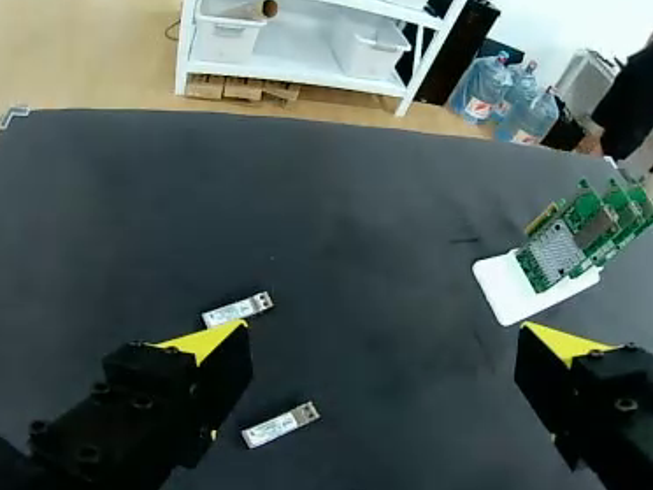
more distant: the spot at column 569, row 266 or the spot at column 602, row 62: spot at column 602, row 62
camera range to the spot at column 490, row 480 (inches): 10
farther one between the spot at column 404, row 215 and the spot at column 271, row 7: spot at column 271, row 7
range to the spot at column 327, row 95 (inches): 69
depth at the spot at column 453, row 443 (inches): 11
